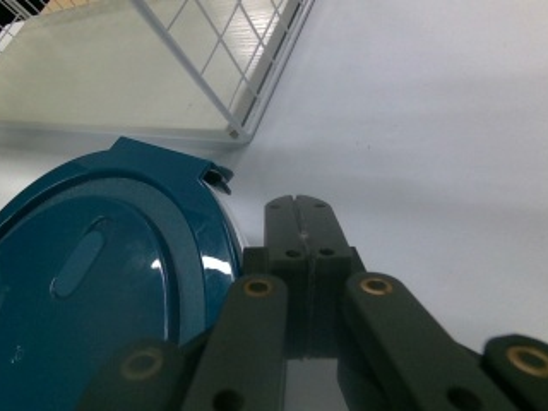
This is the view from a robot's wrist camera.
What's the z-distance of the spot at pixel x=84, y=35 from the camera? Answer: 0.341 m
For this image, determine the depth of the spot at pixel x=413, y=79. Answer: 0.181 m
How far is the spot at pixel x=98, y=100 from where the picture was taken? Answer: 0.272 m
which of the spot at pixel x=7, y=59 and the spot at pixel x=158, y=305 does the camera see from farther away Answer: the spot at pixel x=7, y=59
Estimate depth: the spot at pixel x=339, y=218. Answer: 0.163 m
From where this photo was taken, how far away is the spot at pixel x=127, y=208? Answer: 0.106 m
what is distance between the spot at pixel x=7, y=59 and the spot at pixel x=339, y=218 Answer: 0.442 m
